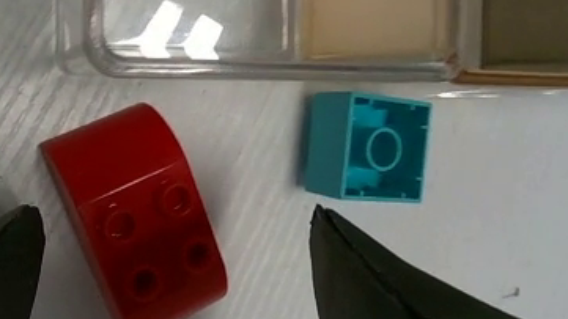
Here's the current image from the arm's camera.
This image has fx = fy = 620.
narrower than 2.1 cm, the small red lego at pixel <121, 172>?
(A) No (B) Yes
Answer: (A) No
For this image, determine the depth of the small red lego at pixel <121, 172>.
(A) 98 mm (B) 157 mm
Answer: (B) 157 mm
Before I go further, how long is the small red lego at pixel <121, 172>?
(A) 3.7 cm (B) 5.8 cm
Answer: (B) 5.8 cm
